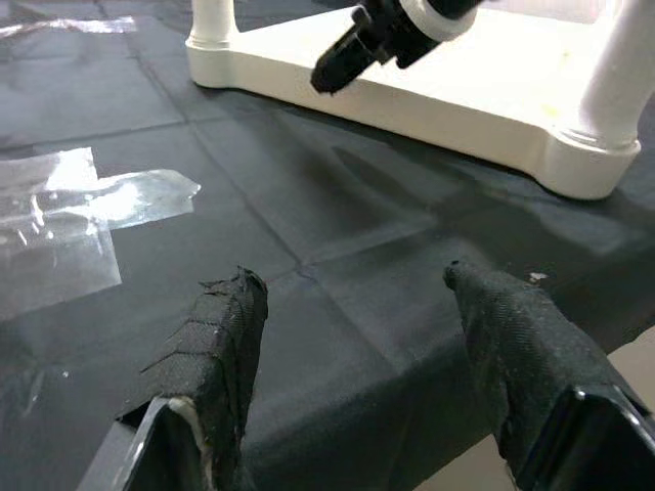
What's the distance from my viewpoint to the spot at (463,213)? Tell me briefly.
Looks like 25.9 centimetres.
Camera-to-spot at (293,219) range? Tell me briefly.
It's 24.3 centimetres away.
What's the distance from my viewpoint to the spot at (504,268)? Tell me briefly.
I'd estimate 21.8 centimetres.
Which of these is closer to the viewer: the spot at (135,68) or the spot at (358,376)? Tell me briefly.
the spot at (358,376)
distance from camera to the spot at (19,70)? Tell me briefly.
Close to 40.4 centimetres.
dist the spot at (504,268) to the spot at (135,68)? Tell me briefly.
About 41.1 centimetres.
